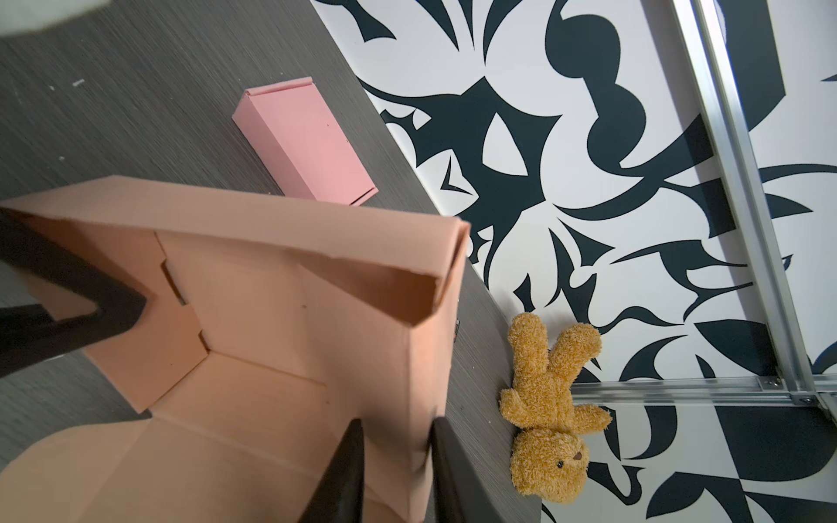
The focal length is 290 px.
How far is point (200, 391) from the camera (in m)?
0.17
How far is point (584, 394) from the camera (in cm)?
72.5
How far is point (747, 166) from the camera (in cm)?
38.5
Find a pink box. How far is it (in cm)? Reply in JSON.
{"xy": [283, 117], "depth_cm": 32.9}
